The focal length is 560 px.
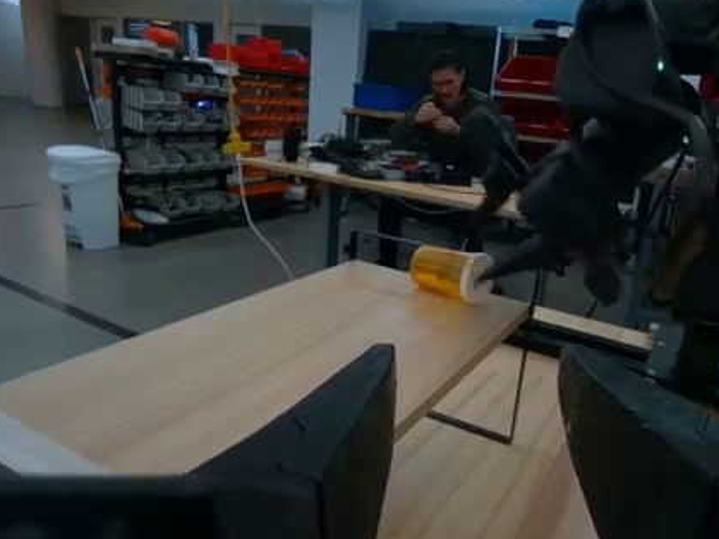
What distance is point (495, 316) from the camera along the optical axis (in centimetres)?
46.8

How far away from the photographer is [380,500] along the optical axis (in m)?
0.088

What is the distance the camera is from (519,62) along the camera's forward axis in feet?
15.462

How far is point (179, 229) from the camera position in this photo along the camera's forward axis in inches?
163.87

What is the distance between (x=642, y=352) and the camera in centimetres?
72.4

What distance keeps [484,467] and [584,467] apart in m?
0.452

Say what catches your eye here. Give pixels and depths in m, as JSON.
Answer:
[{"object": "white cap", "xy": [476, 278], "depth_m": 0.484}]

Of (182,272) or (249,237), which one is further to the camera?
(249,237)

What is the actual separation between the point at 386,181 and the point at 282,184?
7.873 feet

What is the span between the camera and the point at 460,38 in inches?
197.30

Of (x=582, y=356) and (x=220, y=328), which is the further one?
(x=220, y=328)

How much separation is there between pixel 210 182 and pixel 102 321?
192.7 centimetres

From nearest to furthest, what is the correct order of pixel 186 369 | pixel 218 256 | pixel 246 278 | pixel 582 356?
pixel 582 356 → pixel 186 369 → pixel 246 278 → pixel 218 256

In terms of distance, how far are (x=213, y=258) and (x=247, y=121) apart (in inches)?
55.06

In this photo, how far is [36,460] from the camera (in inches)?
10.63

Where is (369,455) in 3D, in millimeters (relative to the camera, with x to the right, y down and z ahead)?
(2, 26, 78)

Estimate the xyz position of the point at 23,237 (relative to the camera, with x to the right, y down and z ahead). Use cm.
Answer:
(-216.8, -20.4, 392.8)

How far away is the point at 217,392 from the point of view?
334 mm
